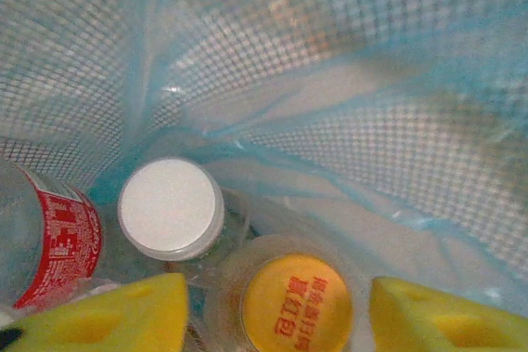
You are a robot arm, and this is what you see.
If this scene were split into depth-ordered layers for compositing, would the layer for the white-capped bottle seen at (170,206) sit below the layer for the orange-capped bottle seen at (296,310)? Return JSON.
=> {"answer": "yes"}
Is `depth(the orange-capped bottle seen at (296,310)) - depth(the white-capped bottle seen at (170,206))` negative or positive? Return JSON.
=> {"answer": "negative"}
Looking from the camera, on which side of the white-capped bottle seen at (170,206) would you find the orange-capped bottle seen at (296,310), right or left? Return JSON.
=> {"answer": "right"}
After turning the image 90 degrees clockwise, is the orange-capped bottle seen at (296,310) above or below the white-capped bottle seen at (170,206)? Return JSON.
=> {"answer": "below"}
